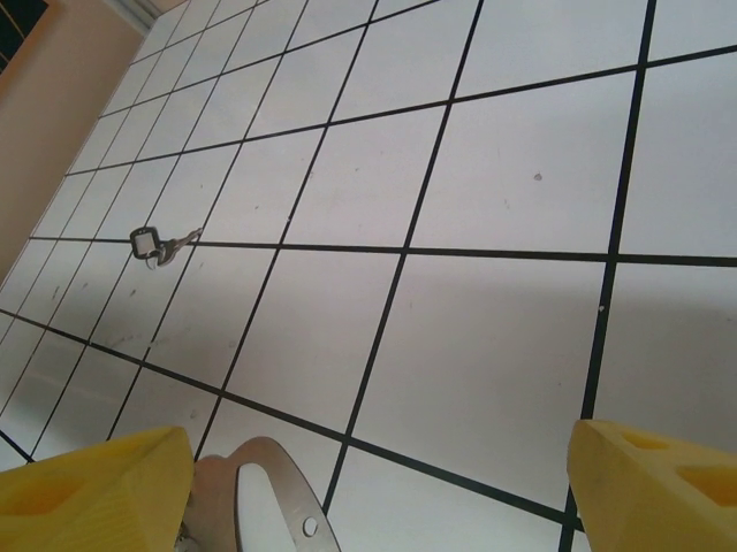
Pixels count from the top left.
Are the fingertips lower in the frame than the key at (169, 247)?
Yes.
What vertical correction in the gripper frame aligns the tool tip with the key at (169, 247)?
Down 7.3 cm.
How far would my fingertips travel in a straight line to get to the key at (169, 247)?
Roughly 34.0 cm.
